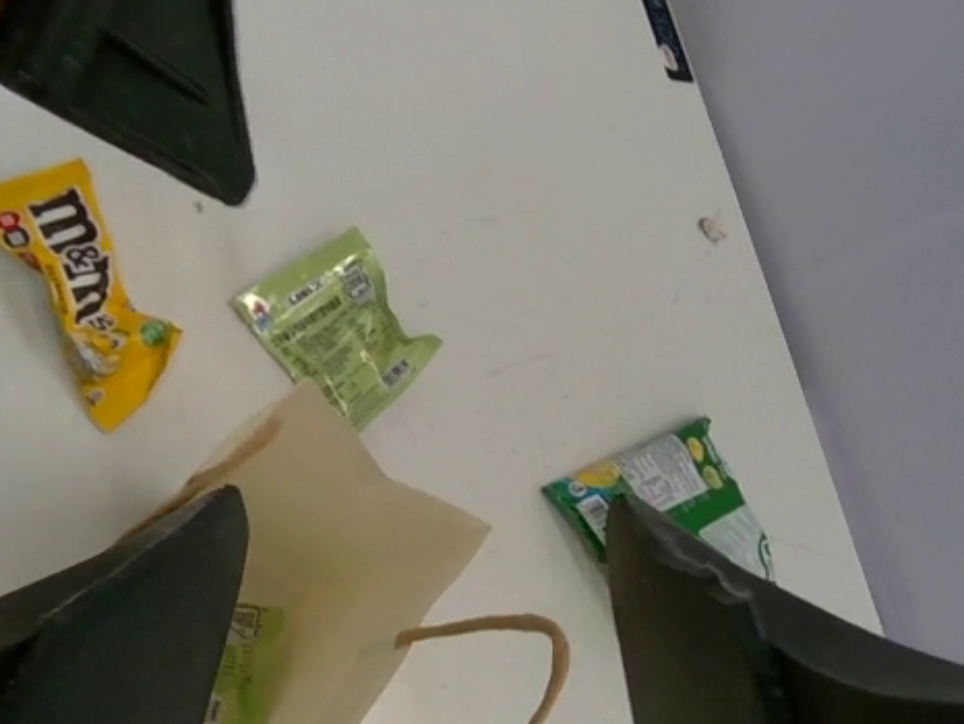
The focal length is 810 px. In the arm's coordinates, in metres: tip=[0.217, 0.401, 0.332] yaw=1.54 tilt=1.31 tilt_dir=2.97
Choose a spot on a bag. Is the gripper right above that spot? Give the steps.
Bag: pixel (354, 551)
Going straight down, the gripper lands at: (149, 659)
Offset right in the picture ≈ 0.029 m
Offset up in the picture ≈ 0.019 m
Picture right, in the arm's axes = (cos(yaw), sin(yaw)) = (cos(1.54), sin(1.54)) = (0.031, 1.000)
Picture up, in the arm's axes = (-sin(yaw), cos(yaw)) = (-1.000, 0.031)
Move = offset right × picture right + offset up × picture up = 0.029 × (0.031, 1.000) + 0.019 × (-1.000, 0.031) = (-0.018, 0.030) m
Target = tip + move = (0.217, 0.401) + (-0.018, 0.030) = (0.199, 0.431) m
Length of the move = √((-0.018)² + 0.030²) = 0.035 m
Lined up (within 0.02 m)? 0.035 ≥ 0.02, so no
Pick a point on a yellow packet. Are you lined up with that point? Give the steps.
Yellow packet: pixel (40, 216)
Going straight down, the gripper lands at: (149, 659)
Offset right in the picture ≈ -0.091 m
Offset up in the picture ≈ 0.206 m
Picture right, in the arm's axes = (cos(yaw), sin(yaw)) = (cos(1.54), sin(1.54)) = (0.031, 1.000)
Picture up, in the arm's axes = (-sin(yaw), cos(yaw)) = (-1.000, 0.031)
Move = offset right × picture right + offset up × picture up = -0.091 × (0.031, 1.000) + 0.206 × (-1.000, 0.031) = (-0.209, -0.085) m
Target = tip + move = (0.217, 0.401) + (-0.209, -0.085) = (0.008, 0.316) m
Length of the move = √((-0.209)² + (-0.085)²) = 0.226 m
Lined up (within 0.02 m)? 0.226 ≥ 0.02, so no
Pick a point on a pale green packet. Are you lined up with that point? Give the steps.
Pale green packet: pixel (321, 313)
Going straight down, the gripper lands at: (149, 659)
Offset right in the picture ≈ 0.066 m
Offset up in the picture ≈ 0.204 m
Picture right, in the arm's axes = (cos(yaw), sin(yaw)) = (cos(1.54), sin(1.54)) = (0.031, 1.000)
Picture up, in the arm's axes = (-sin(yaw), cos(yaw)) = (-1.000, 0.031)
Move = offset right × picture right + offset up × picture up = 0.066 × (0.031, 1.000) + 0.204 × (-1.000, 0.031) = (-0.202, 0.072) m
Target = tip + move = (0.217, 0.401) + (-0.202, 0.072) = (0.015, 0.473) m
Length of the move = √((-0.202)² + 0.072²) = 0.214 m
Lined up (within 0.02 m)? 0.214 ≥ 0.02, so no
